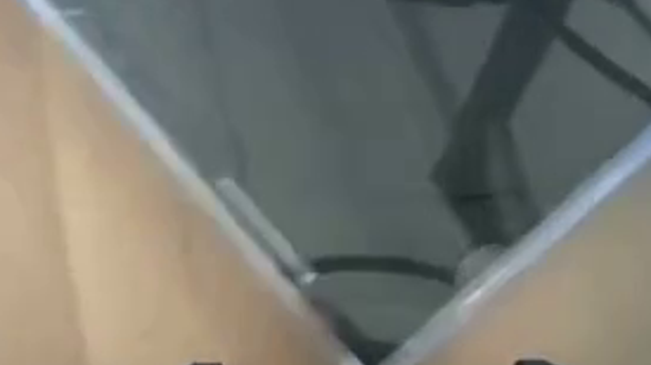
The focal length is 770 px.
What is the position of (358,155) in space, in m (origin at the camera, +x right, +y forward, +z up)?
(0.005, 0.119, 0.004)

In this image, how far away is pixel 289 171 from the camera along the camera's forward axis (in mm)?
117

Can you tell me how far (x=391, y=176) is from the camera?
118 mm

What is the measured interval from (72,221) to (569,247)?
75mm

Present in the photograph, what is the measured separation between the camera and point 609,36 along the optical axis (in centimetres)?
12.9

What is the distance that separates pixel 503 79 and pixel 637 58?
2.3cm

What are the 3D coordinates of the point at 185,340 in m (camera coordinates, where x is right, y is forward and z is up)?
(-0.020, 0.108, -0.023)

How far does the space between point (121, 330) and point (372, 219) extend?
4.0 cm

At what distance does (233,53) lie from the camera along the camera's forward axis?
122mm

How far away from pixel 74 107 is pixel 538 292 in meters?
0.075

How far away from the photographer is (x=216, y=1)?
124 mm

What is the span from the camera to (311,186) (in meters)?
0.117

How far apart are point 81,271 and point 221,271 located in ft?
0.067

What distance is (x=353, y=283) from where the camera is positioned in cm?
11.3

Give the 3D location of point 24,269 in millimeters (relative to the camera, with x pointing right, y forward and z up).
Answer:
(-44, 109, -13)

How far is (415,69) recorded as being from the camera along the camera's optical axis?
12.4 cm

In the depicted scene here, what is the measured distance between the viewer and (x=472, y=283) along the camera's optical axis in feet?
0.372
